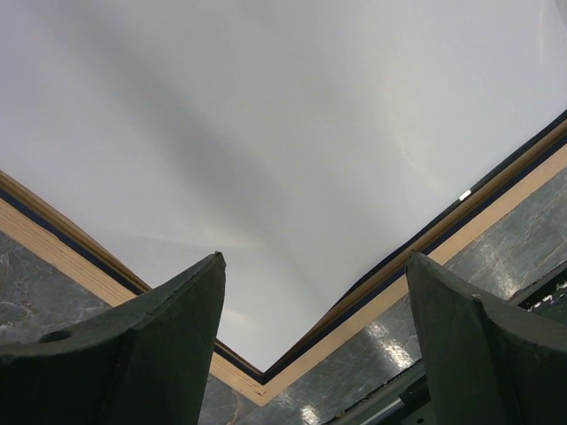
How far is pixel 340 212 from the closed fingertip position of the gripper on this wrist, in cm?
10.6

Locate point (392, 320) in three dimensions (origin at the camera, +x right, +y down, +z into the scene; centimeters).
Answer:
(8.5, 8.5, 29.1)

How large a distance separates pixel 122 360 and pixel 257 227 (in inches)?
6.88

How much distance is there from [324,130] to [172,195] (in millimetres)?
98

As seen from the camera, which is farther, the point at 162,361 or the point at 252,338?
the point at 252,338

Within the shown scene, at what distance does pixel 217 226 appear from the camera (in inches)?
9.60

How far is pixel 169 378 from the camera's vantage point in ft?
0.315

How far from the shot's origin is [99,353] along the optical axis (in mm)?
67

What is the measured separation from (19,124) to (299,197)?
154mm

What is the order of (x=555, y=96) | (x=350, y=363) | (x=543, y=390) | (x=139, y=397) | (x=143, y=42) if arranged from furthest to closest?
(x=350, y=363)
(x=555, y=96)
(x=143, y=42)
(x=139, y=397)
(x=543, y=390)

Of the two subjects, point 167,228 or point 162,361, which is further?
point 167,228

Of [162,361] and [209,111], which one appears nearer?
[162,361]

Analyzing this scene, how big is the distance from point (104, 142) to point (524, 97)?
256 millimetres

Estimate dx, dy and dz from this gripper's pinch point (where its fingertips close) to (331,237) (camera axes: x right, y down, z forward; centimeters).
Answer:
(2.0, -0.2, 10.7)

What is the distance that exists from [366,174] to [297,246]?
0.214 feet

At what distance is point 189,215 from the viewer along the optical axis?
23.9cm

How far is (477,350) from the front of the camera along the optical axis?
8.1cm

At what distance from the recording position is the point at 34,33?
196 mm

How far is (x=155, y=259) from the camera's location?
24.7 cm

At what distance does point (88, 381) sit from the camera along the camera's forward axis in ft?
0.210

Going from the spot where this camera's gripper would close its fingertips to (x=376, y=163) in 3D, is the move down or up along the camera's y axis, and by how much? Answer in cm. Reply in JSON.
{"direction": "up", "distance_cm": 5.0}

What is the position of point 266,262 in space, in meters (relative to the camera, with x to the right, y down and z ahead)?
(-0.011, 0.033, 0.257)

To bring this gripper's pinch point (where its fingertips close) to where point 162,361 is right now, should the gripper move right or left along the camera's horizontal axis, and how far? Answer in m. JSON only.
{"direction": "left", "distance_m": 0.041}

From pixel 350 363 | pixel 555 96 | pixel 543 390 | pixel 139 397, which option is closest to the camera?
pixel 543 390

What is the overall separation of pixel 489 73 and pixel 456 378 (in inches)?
8.05

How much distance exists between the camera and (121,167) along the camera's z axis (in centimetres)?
22.4

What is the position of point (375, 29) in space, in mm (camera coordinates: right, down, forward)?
(52, -103, 211)
